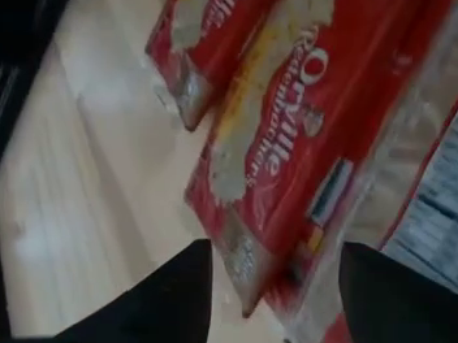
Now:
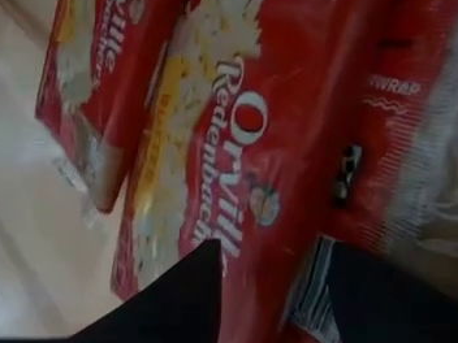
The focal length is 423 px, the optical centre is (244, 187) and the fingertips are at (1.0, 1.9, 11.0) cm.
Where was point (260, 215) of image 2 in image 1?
[309, 129]
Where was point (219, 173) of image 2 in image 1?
[286, 104]
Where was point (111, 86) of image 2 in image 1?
[216, 38]
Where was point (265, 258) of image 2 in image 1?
[306, 159]
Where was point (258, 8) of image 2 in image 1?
out of view
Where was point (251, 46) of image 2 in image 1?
[326, 17]
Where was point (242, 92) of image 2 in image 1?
[313, 49]
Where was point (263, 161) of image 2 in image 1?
[318, 95]
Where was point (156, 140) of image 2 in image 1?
[243, 85]
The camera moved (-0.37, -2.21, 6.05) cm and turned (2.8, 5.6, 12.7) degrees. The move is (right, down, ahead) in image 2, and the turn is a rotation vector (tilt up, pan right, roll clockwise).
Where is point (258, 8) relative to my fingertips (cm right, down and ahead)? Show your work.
In image 1: out of view, so can't triangulate
Estimated depth ≈ 11.3 cm
Right of the camera = (x − centre x) × depth / focal length = (258 − 244) × 11.3 / 423 = 0.4 cm
Down from the camera = (y − centre y) × depth / focal length = (8 − 187) × 11.3 / 423 = -4.8 cm
Offset = (right, down, depth) − fingertips = (0.4, -4.8, 11.3) − (1.0, 1.9, 11.0) = (-0.6, -6.7, 0.3) cm
Between the fingers? no
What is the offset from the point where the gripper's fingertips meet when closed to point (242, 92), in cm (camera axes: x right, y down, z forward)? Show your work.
In image 1: (313, 49)
Lens distortion: too large to triangulate
Estimated depth ≈ 11.6 cm
Right of the camera = (x − centre x) × depth / focal length = (242 − 244) × 11.6 / 423 = -0.1 cm
Down from the camera = (y − centre y) × depth / focal length = (92 − 187) × 11.6 / 423 = -2.6 cm
Offset = (right, down, depth) − fingertips = (-0.1, -2.6, 11.6) − (1.0, 1.9, 11.0) = (-1.1, -4.5, 0.6) cm
Between the fingers? no
